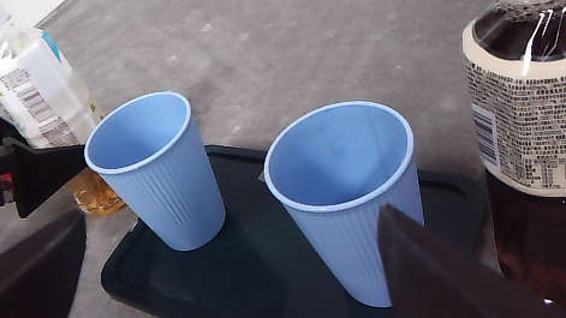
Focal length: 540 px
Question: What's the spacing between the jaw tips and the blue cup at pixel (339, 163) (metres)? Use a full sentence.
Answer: Right now, the blue cup at pixel (339, 163) is 0.230 m from the gripper tips.

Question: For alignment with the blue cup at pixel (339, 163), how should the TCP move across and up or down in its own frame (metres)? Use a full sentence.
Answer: To center the blue cup at pixel (339, 163) on the tool axis, the gripper moves 0.068 m right and 0.092 m down.

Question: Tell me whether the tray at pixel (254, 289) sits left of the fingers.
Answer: No.

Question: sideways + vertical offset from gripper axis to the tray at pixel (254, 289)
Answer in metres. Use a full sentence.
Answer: In the gripper's frame, pointing the fingers straight at the tray at pixel (254, 289) calls for a shift of 0.016 m right and 0.187 m down.

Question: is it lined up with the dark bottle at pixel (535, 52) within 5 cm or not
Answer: No.

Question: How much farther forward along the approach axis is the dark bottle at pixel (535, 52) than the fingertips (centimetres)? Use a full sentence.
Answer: Moving straight along its axis, the tool tip reaches the level of the dark bottle at pixel (535, 52) after 9.2 cm.

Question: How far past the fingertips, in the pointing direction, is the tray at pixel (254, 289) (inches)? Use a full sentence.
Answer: The approach-axis offset between the TCP and the tray at pixel (254, 289) is 7.7 in.

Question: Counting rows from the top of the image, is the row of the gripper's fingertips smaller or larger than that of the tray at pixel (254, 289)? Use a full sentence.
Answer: The row number is smaller for the gripper's fingertips.

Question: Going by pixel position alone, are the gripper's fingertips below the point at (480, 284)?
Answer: No.

